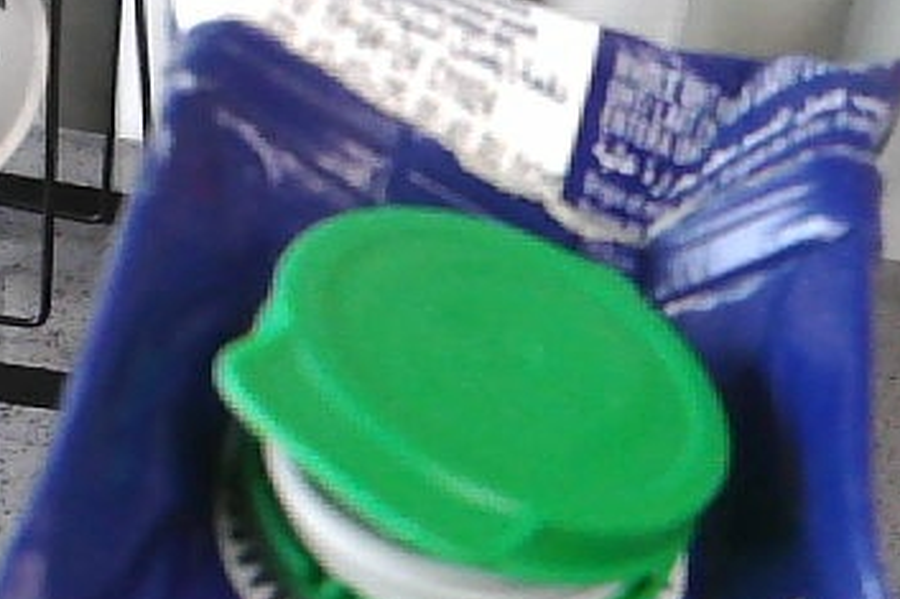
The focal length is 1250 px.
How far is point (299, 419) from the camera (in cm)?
6.5
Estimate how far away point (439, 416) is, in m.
0.067
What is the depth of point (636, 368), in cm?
7.5
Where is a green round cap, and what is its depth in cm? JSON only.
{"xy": [467, 378], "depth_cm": 7.0}
